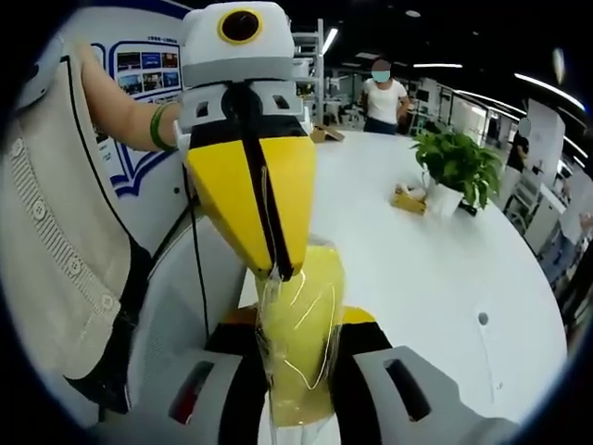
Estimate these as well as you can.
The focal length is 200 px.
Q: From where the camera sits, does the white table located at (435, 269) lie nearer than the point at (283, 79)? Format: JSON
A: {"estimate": false}
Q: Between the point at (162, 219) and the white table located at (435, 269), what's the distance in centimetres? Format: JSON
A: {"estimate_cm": 194.5}
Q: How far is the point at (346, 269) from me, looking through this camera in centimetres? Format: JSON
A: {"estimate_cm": 45.5}
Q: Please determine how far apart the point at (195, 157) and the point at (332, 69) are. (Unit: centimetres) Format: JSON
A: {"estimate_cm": 628.0}
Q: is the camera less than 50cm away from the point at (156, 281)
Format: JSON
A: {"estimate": true}
